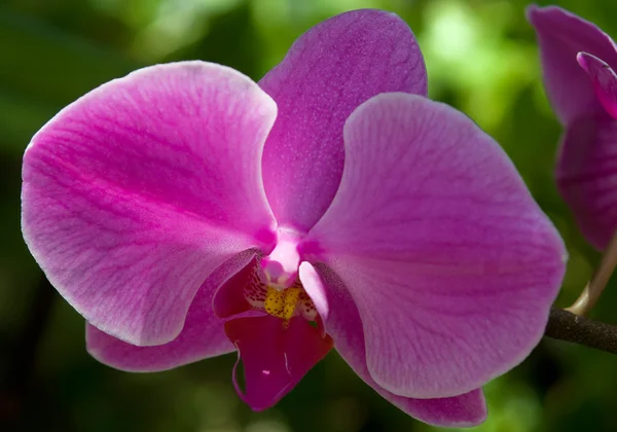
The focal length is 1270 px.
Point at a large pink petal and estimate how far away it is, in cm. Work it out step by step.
Location: (438, 248)
Endpoints: (391, 94), (479, 386)
Size in pixels = sqrt((479 - 391)^2 + (386 - 94)^2) = 305 px
True size ≈ 5.0 cm
Distance = focal length * true size / size in pixels = 1270 * 5.0 / 305 = 20.8 cm
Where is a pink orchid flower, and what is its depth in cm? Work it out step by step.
Location: (294, 224)
Endpoints: (23, 175), (561, 270)
Size in pixels = sqrt((561 - 23)^2 + (270 - 175)^2) = 546 px
True size ≈ 9.4 cm
Distance = focal length * true size / size in pixels = 1270 * 9.4 / 546 = 21.9 cm
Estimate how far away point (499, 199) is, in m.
0.20
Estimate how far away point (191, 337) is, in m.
0.24
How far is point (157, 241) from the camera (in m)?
0.22
